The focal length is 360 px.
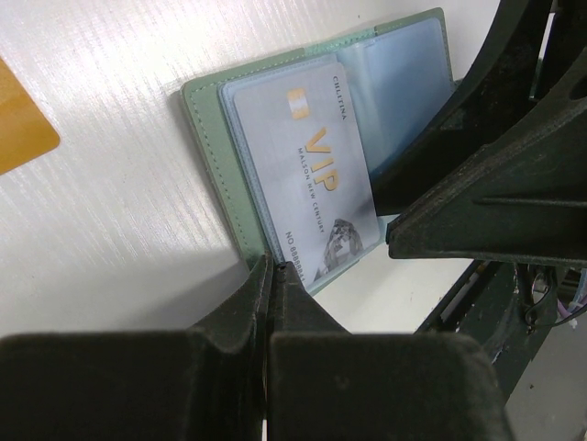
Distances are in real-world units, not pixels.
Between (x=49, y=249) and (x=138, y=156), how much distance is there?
1.55 inches

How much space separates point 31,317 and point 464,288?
0.263m

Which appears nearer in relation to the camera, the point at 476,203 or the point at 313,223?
the point at 476,203

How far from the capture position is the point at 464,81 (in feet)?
0.546

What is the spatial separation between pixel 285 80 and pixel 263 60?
0.012 m

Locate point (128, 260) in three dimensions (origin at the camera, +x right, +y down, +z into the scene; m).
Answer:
(-0.057, 0.012, 0.122)

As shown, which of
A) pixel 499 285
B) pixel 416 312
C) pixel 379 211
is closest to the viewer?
pixel 379 211

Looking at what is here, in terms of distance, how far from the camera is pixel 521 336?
12.74 inches

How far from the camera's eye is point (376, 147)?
0.174 m

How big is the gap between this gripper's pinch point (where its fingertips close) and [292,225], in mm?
19

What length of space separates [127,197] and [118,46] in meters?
0.048

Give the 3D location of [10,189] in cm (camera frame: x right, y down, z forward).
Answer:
(-8.1, -1.0, 10.1)

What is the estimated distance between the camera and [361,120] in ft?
0.545

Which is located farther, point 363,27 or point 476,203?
point 363,27

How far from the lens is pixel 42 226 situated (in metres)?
0.107

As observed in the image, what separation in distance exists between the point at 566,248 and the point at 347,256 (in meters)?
0.086

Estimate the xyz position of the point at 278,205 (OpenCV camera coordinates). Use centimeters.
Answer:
(-0.7, -0.8, 14.5)

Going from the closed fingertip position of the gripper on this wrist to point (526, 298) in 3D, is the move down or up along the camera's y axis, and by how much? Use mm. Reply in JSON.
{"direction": "down", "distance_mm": 47}

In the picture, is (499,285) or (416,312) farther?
(499,285)

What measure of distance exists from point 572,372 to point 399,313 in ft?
1.205

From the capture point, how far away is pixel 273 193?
0.143 metres

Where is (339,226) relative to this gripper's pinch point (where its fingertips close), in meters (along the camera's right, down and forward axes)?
(0.026, -0.018, 0.015)

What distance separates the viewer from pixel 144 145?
12.1 centimetres

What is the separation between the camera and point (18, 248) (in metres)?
0.104

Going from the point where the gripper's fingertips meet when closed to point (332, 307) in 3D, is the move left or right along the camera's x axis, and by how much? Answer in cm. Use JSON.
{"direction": "right", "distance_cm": 2.5}

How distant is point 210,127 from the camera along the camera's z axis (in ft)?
0.418

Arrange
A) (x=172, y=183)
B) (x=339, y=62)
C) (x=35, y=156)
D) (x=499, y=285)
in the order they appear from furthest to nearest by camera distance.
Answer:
(x=499, y=285) → (x=339, y=62) → (x=172, y=183) → (x=35, y=156)
